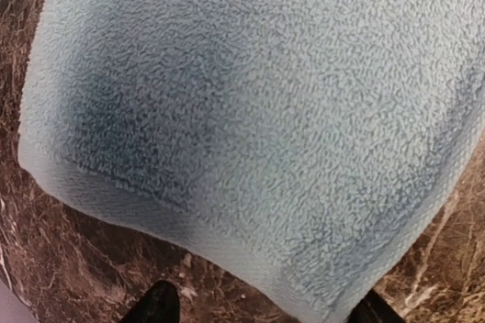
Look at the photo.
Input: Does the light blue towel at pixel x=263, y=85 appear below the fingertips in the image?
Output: no
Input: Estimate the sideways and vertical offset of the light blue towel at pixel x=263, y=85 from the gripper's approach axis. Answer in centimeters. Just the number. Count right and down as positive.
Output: (0.1, -6.1)
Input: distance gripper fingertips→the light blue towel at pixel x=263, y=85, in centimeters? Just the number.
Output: 6.6
